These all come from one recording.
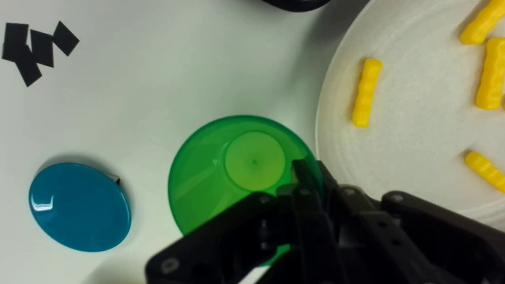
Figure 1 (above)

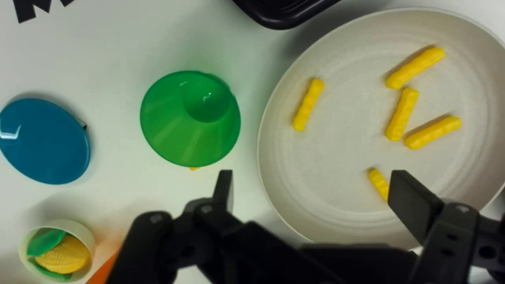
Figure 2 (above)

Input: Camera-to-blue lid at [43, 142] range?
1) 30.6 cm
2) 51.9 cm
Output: 1) 30.6 cm
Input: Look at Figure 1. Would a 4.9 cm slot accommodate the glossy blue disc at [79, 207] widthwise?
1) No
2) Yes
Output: 1) No
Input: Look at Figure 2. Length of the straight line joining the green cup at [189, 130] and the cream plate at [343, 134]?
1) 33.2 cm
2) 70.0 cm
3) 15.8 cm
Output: 3) 15.8 cm
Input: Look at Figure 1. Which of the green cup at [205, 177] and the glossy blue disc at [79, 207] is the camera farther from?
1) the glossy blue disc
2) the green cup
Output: 1) the glossy blue disc
